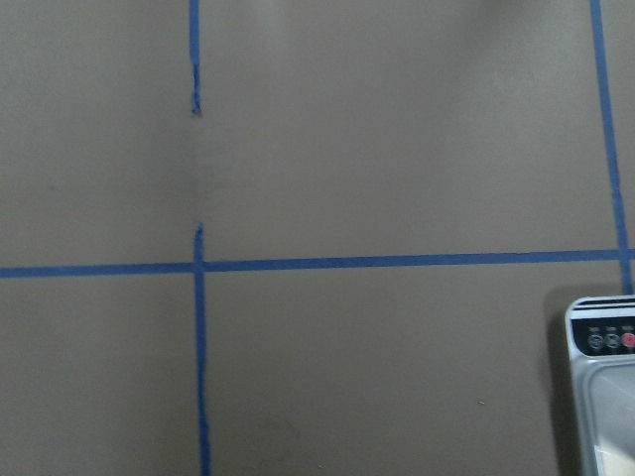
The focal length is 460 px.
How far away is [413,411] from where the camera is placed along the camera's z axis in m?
0.418

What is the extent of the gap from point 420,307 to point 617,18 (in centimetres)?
33.8

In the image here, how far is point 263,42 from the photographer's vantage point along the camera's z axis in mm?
443

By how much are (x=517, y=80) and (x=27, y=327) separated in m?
0.516

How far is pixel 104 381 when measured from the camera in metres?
0.424

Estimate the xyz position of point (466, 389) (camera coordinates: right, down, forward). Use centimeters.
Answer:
(13.5, 13.5, 41.8)

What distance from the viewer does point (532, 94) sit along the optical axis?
437mm

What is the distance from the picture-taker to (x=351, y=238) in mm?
430

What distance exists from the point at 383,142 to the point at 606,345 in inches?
10.48

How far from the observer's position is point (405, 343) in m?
0.422

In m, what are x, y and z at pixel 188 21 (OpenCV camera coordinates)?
(-0.126, -0.212, 0.446)

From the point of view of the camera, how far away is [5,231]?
0.435 m

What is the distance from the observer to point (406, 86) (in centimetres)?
43.9

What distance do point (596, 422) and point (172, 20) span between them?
0.532 m

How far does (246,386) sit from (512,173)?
0.316 metres

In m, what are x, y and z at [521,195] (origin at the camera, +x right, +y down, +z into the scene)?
(0.189, -0.042, 0.430)

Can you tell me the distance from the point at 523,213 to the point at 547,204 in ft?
0.078

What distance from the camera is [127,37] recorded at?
0.445 metres
